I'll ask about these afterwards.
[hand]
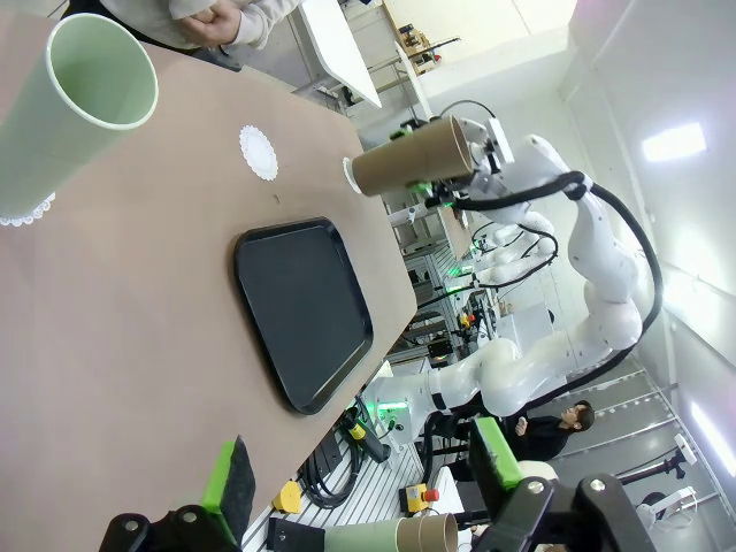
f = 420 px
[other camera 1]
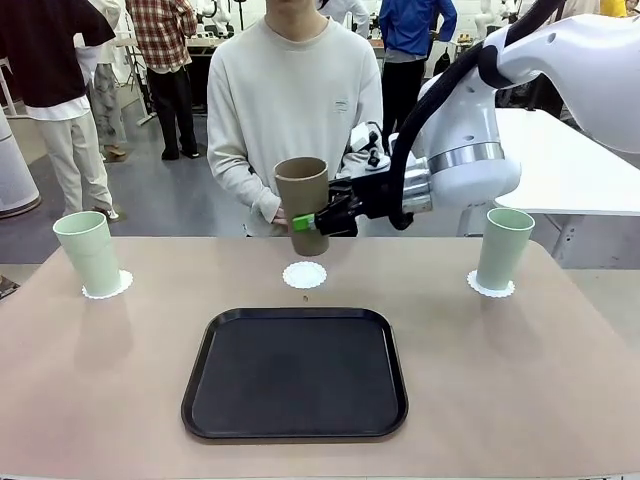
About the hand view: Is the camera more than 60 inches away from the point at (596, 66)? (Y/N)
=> Y
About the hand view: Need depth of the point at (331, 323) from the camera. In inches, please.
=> 27 inches.
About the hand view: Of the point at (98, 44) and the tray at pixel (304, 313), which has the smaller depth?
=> The nearer one is the point at (98, 44).
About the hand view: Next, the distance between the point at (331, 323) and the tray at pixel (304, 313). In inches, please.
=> Straight line: 3 inches.
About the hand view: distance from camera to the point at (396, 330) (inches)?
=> Somewhere near 39 inches.
